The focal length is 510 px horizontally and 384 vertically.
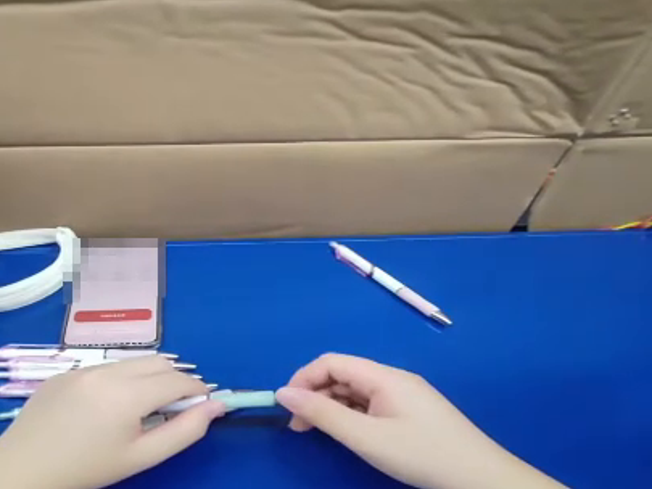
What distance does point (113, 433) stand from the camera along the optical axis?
0.22 meters

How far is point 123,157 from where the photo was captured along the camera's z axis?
1.363 ft

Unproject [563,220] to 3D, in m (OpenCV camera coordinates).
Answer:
(0.230, -0.028, 0.616)

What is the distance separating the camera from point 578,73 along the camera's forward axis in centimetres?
48.1

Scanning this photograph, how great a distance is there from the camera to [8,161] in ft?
1.29

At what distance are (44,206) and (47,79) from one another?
0.472ft

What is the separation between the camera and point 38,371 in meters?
0.32

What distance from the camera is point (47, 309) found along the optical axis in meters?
0.37

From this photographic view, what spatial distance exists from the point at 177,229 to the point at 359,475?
0.31m

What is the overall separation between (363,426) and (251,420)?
0.328 feet

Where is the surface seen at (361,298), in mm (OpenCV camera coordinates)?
(26, 61, 447)

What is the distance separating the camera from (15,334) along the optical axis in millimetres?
346

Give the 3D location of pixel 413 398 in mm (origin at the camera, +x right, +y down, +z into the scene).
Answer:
(43, 107, 278)

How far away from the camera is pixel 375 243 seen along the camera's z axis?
0.54 m

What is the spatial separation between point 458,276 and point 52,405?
38.8cm

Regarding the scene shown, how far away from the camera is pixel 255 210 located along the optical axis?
489 mm

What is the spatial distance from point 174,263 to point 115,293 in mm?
69
